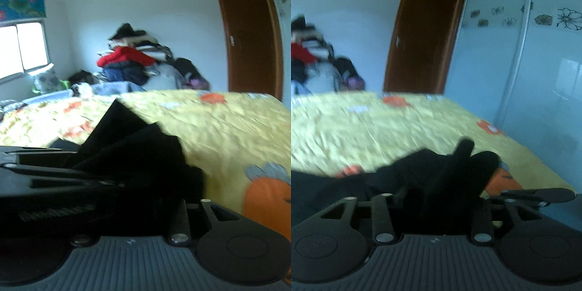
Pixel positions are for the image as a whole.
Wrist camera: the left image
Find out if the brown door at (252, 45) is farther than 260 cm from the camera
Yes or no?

No.

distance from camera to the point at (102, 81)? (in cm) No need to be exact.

About 178 cm.

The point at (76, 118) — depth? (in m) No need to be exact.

About 0.53 m.

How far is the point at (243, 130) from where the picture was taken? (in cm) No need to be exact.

About 30 cm.

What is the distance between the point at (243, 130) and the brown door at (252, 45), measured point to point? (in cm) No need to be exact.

About 214 cm.

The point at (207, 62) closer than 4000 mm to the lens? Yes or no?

Yes.

